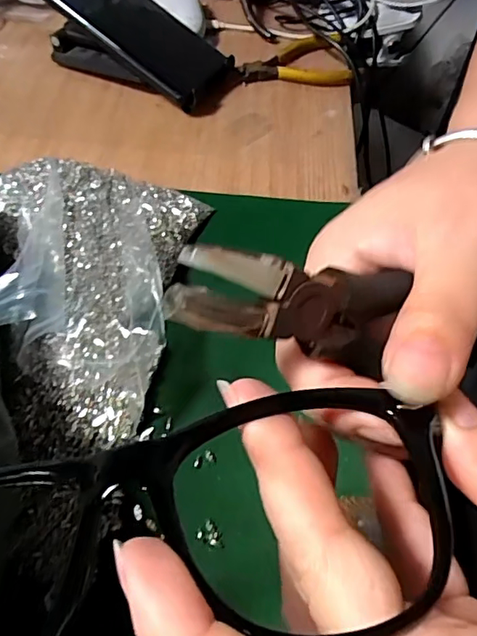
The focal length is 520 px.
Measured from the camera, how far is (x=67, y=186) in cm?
31.7

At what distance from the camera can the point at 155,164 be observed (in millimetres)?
380

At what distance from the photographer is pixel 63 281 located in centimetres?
29.6

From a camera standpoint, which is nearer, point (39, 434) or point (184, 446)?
point (184, 446)

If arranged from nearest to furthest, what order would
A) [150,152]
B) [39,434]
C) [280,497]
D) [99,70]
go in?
[280,497] < [39,434] < [150,152] < [99,70]

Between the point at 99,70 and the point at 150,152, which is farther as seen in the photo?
the point at 99,70

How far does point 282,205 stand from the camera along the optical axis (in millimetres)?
361

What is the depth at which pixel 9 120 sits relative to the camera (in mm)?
401

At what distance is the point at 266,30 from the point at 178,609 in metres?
0.500

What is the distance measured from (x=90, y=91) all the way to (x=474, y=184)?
378 mm

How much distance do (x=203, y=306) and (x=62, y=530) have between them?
0.174m

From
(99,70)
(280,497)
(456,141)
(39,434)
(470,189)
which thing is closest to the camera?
(280,497)

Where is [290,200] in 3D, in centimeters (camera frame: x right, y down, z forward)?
(3.7, -8.5, 36.6)

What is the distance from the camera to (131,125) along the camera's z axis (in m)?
0.404

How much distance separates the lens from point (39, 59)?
0.458m

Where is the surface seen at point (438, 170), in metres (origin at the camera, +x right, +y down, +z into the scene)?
(0.062, -0.045, 0.154)

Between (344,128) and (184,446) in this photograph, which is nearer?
(184,446)

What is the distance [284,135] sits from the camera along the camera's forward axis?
404mm

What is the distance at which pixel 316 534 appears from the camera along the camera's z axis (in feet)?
0.375

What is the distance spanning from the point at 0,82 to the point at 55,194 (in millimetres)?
199

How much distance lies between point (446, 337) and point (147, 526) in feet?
0.589

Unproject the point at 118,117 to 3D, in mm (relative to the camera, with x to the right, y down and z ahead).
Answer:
(-96, -163, 408)

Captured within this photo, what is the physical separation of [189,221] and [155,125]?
0.118 meters
